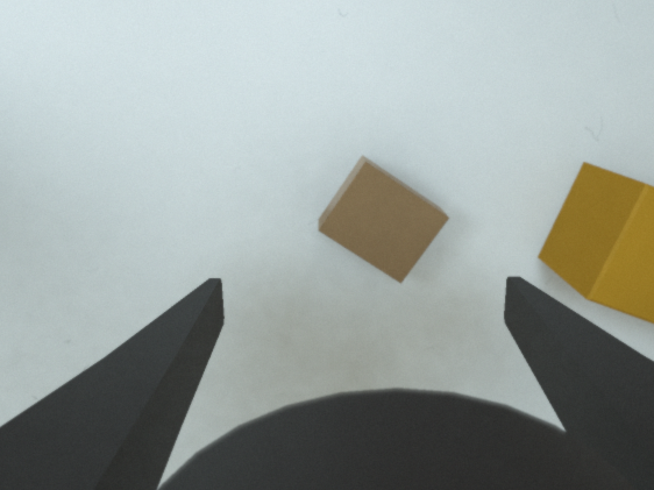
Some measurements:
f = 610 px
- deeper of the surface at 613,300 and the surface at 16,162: surface at 16,162
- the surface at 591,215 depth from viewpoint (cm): 28
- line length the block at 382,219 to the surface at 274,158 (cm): 6
